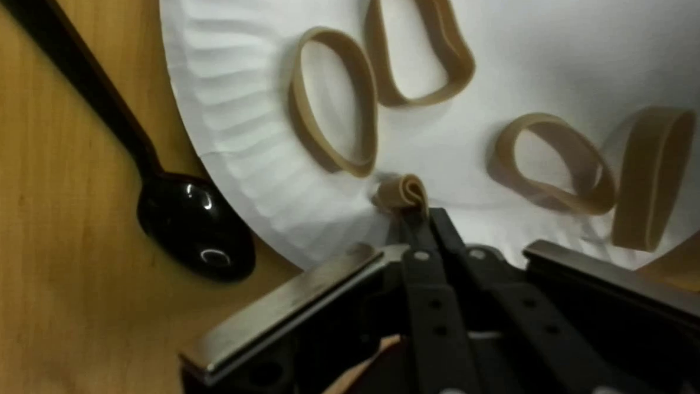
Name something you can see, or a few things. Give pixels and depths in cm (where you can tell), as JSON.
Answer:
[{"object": "white paper plate", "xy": [228, 86], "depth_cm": 14.5}, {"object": "round band", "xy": [595, 197]}, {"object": "black spoon", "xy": [196, 227], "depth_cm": 16.7}, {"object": "tan rubber band", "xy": [395, 194]}, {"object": "larger band", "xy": [457, 69]}, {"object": "oval band", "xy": [362, 78]}]

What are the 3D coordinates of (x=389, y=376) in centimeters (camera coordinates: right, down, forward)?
(0.8, 3.4, 8.3)

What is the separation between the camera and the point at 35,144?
0.522ft

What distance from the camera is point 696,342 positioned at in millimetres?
92

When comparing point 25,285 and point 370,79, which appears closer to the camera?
point 370,79

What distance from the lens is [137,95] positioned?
0.15 m

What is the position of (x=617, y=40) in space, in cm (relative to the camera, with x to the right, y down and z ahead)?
(9.7, -5.7, 15.7)

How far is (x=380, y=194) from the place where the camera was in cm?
16.8

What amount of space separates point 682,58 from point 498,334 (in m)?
0.14

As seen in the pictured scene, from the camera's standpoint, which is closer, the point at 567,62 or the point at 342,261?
the point at 342,261

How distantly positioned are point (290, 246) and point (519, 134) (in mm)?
96

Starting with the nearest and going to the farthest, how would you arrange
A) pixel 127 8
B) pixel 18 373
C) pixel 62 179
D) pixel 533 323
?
1. pixel 533 323
2. pixel 127 8
3. pixel 62 179
4. pixel 18 373

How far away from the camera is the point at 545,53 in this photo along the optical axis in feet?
0.52

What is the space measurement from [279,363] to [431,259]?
0.05 meters

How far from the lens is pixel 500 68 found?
15.9 centimetres

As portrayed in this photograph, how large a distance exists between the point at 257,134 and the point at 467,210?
8.8 cm

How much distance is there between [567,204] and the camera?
0.576ft

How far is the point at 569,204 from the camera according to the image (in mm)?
175
